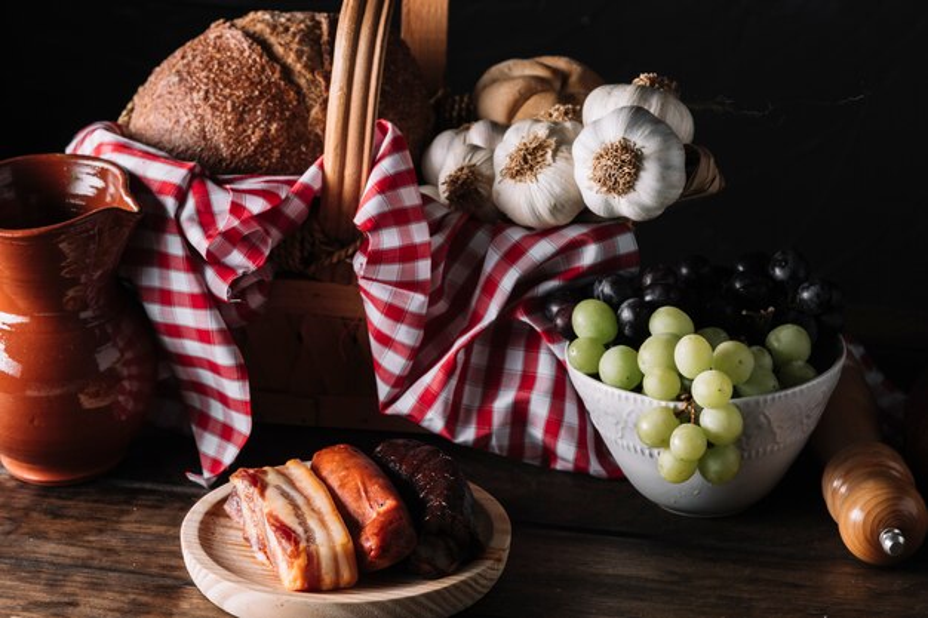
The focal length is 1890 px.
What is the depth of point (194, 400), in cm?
116.0
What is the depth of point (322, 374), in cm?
118.4
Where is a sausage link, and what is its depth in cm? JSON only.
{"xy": [433, 504], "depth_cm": 99.8}
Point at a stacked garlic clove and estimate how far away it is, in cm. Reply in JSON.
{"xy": [629, 165], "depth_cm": 106.7}
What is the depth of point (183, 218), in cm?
111.9
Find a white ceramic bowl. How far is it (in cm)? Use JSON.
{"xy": [756, 442], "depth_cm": 104.5}
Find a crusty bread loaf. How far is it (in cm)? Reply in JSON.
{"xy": [263, 94], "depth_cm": 116.1}
